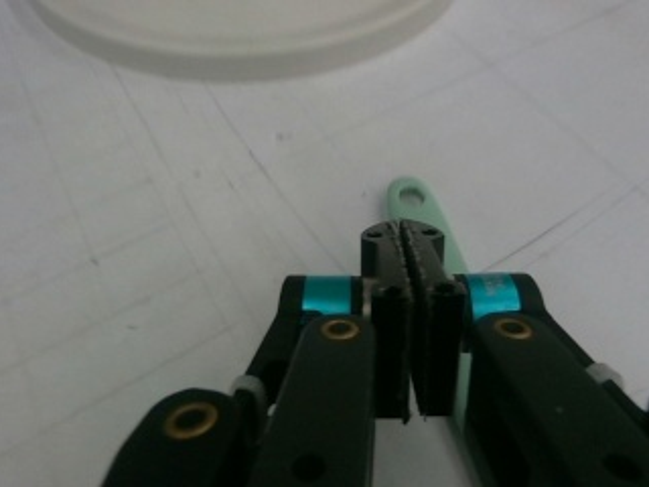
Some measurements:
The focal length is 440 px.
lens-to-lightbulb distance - not in view
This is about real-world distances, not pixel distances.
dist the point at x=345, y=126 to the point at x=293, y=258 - 5.3 centimeters
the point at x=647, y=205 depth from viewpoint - 12.8 centimeters
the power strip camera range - power strip not visible
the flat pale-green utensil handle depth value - 13.2 centimeters
